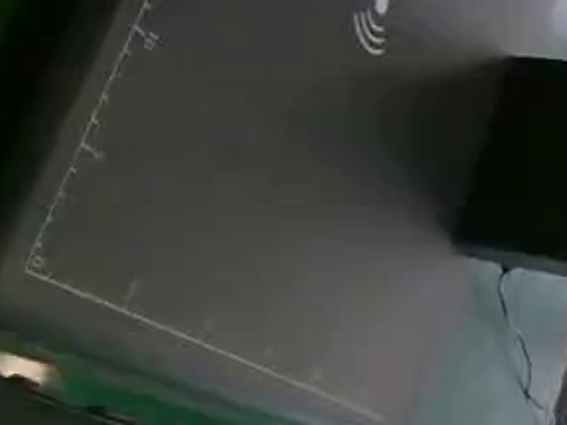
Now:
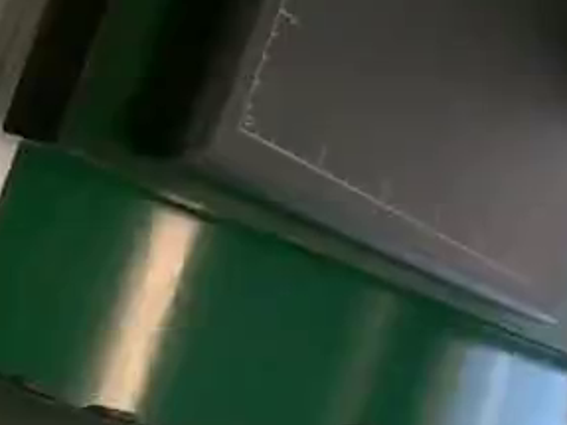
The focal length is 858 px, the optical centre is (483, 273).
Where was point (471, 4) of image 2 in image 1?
[308, 136]
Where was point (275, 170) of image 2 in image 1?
[70, 314]
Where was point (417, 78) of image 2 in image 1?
[246, 211]
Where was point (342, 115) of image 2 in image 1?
[154, 253]
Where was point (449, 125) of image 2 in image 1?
[283, 258]
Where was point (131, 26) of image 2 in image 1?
out of view
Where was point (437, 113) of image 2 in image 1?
[269, 247]
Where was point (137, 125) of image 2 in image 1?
out of view
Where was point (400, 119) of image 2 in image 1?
[224, 254]
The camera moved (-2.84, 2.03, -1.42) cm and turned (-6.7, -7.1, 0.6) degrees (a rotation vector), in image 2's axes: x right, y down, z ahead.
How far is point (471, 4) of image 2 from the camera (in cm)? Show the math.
Same point in image 1: (308, 136)
Lens distortion: small
With the camera's turn undone = (308, 136) rotated by (6.7, 7.1, -0.6) degrees = (412, 35)
Disparity in x = 412 - 471 = -59 px
Pixels from centre = 412 - 483 = -71 px
Depth = (focal length * move right - pixels from centre * move ahead) / disparity = (858 * (-2.84) - (-71) * (-1.42)) / (-59) = (-2436.72 - 100.82) / (-59) = -2537.54 / (-59) = 43.0 cm
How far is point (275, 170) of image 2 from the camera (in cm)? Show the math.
Same point in image 1: (70, 314)
Lens distortion: small
With the camera's turn undone = (70, 314) rotated by (6.7, 7.1, -0.6) degrees = (194, 217)
Disparity in x = 194 - 275 = -81 px
Pixels from centre = 194 - 483 = -289 px
Depth = (focal length * move right - pixels from centre * move ahead) / disparity = (858 * (-2.84) - (-289) * (-1.42)) / (-81) = (-2436.72 - 410.38) / (-81) = -2847.1 / (-81) = 35.1 cm
